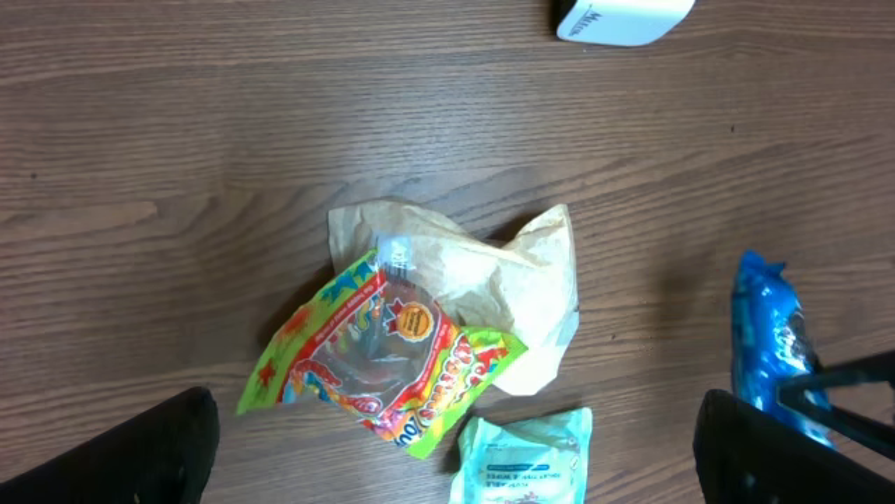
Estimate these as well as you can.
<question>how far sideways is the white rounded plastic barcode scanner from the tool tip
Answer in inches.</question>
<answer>right: 4.5</answer>
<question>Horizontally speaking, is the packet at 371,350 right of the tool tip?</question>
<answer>no</answer>
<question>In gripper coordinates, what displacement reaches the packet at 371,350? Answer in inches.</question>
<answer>left: 1.9, down: 4.4 and forward: 6.4</answer>
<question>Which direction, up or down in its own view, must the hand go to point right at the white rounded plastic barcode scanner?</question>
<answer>up</answer>
